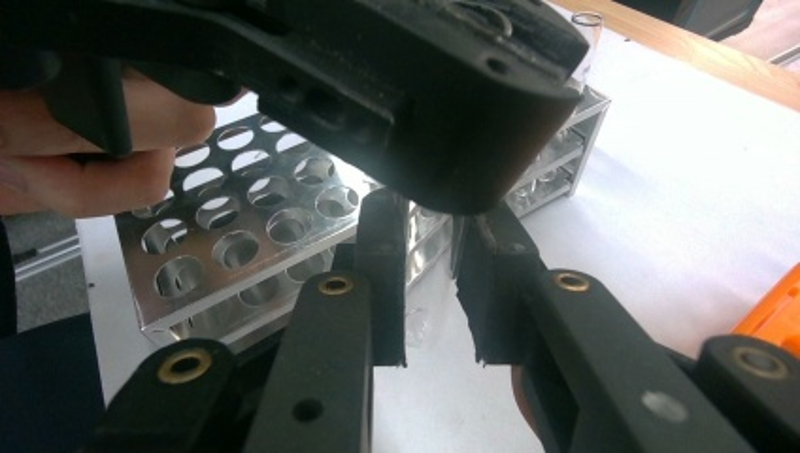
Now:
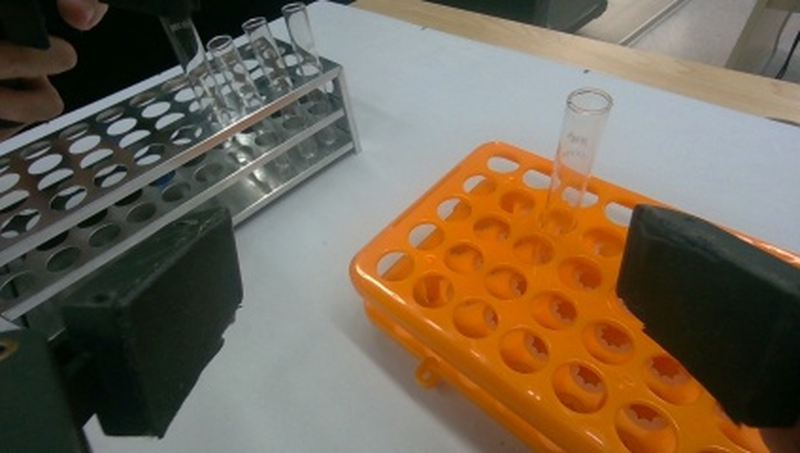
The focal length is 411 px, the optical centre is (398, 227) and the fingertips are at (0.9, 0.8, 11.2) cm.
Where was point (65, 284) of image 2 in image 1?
[276, 314]
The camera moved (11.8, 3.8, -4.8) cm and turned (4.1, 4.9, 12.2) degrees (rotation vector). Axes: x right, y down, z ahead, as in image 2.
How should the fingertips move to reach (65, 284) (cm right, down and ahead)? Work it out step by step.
Same point in image 1: (276, 314)
Lens distortion: small
Corrected for the turn = (276, 314) rotated by (-4.1, -4.9, -12.2) degrees = (260, 377)
Disparity in x = 260 - 65 = 195 px
Pixels from centre = 260 - 398 = -138 px
Depth = (focal length * move right - pixels from centre * move ahead) / disparity = (411 * 11.8 - (-138) * (-4.8)) / 195 = (4849.8 - 662.4) / 195 = 4187.4 / 195 = 21.5 cm
Right of the camera: about -17.7 cm
Down from the camera: about 3.0 cm
From the fingertips = (right, down, depth) - fingertips = (-17.7, 3.0, 21.5) - (0.9, 0.8, 11.2) = (-18.6, 2.2, 10.3) cm
Is that point where the fingertips would close? no
